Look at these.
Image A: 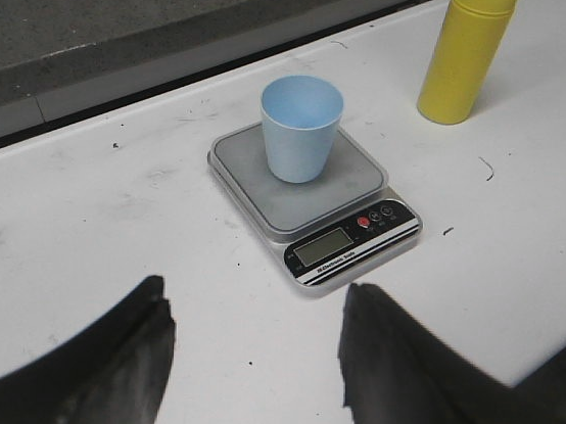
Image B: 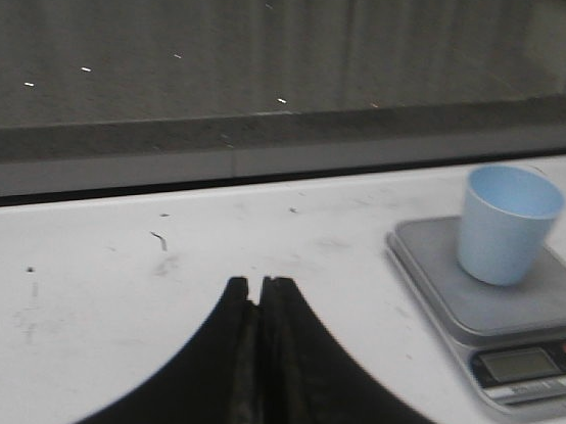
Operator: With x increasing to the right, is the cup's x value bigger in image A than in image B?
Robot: No.
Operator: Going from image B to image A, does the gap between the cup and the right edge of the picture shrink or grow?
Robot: Grow.
